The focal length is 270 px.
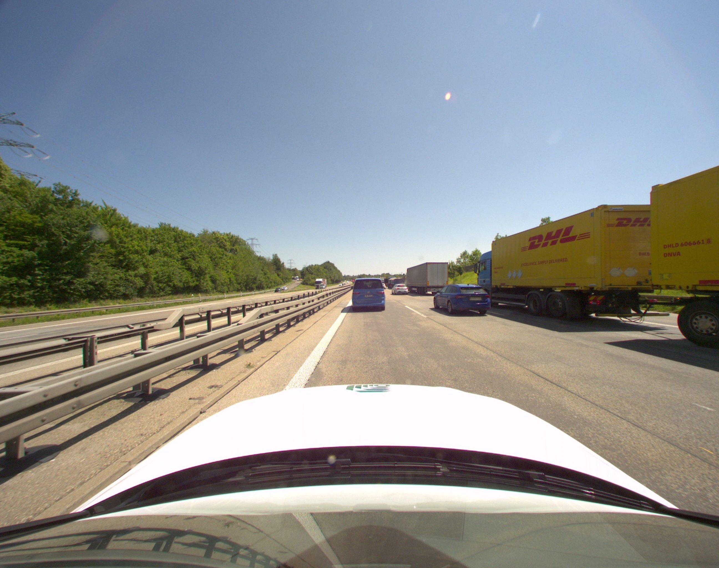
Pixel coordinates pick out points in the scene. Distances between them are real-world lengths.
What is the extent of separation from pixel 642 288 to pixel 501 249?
6555mm

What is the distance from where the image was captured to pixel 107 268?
2856 cm

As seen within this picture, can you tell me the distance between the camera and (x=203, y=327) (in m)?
10.6

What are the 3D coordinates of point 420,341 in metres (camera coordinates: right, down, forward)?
(1.45, 1.52, 6.98)

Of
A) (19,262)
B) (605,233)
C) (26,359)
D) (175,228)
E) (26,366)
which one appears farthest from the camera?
(175,228)

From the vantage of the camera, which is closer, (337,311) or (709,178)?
(709,178)

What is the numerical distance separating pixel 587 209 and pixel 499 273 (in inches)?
249

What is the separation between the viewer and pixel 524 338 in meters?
7.07

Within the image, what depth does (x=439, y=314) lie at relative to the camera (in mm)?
12707

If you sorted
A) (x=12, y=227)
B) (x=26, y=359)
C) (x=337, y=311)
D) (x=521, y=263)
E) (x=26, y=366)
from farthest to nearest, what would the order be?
(x=12, y=227) > (x=337, y=311) > (x=521, y=263) > (x=26, y=366) > (x=26, y=359)

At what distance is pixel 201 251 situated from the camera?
53.4 metres

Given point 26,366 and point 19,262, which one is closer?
point 26,366

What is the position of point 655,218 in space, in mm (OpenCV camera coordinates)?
(7613, -1638, 7042)

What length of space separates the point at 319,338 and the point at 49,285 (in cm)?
3055

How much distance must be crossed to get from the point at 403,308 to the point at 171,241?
149 feet

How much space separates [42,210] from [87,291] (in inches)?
318

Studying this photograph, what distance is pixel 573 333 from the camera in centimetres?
765

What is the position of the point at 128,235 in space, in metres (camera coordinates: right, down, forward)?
(-28.44, -5.56, 32.35)

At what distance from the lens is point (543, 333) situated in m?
7.69

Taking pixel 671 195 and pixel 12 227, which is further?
pixel 12 227

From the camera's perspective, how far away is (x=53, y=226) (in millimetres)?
24364

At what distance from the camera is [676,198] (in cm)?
660

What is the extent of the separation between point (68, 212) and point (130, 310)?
10242mm
